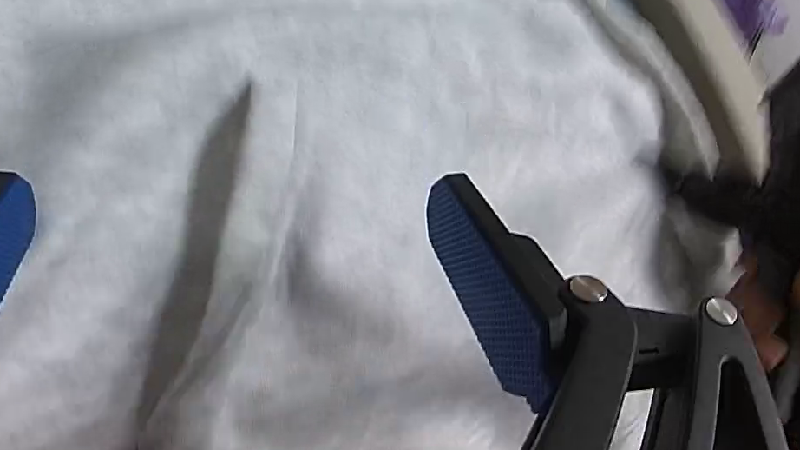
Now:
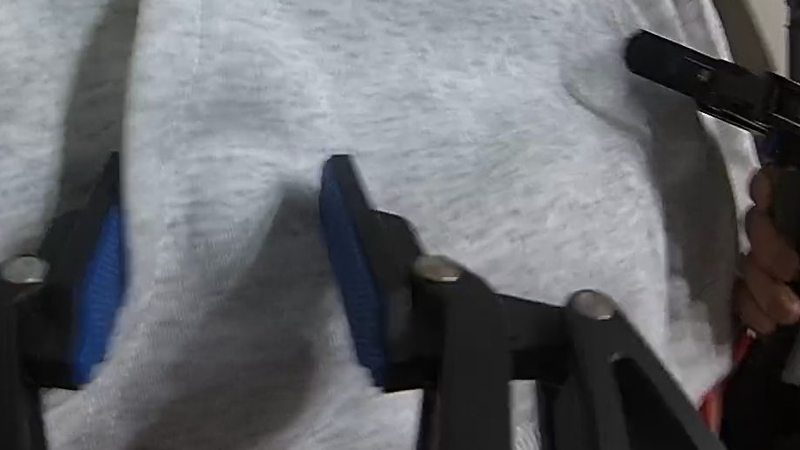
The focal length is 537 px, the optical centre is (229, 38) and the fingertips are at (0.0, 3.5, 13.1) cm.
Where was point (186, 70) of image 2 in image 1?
[284, 183]
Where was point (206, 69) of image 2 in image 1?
[298, 183]
